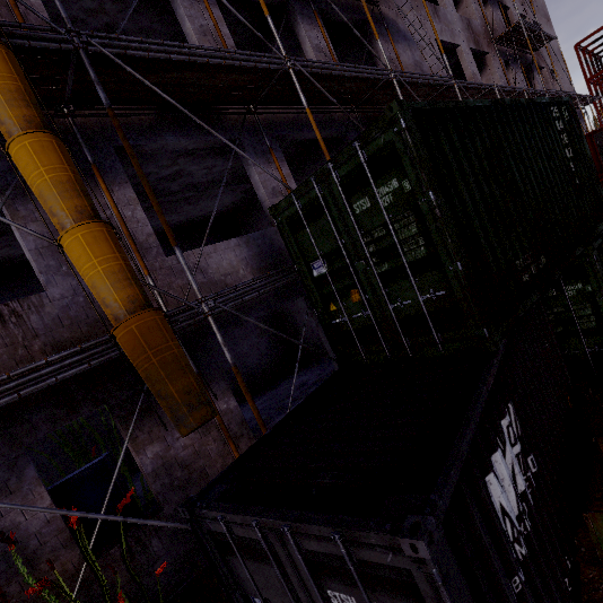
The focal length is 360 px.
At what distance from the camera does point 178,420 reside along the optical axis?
3227 millimetres

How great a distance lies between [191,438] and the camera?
6.51 m

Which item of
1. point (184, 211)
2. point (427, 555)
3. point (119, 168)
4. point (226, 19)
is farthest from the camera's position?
point (184, 211)

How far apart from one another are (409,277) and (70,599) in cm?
518

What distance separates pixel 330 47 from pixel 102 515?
12816mm

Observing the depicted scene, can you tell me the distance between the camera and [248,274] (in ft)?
26.4

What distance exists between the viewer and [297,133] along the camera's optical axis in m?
10.0

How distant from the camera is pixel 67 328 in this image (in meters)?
5.85

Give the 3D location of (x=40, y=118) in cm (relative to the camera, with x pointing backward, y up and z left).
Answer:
(-373, 177, 253)

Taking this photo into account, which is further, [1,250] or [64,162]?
[1,250]

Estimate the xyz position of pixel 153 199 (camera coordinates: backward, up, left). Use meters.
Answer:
(-5.32, 1.44, 2.09)

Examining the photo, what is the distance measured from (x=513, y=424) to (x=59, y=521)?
6.14 meters

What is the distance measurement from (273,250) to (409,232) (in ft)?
16.7

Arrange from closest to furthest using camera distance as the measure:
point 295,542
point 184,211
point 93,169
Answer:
point 295,542, point 93,169, point 184,211

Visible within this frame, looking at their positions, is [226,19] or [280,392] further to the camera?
[280,392]

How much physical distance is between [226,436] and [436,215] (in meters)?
5.31

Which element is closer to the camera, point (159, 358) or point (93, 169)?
point (159, 358)

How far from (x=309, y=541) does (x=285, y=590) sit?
2.66ft

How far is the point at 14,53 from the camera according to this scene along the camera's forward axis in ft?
12.8

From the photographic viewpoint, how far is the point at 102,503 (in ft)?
19.9

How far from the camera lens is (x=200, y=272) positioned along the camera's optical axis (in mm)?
7390

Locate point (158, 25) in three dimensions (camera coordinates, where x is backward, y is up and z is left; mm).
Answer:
(-10718, 7689, 3955)

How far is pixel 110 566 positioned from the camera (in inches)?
205
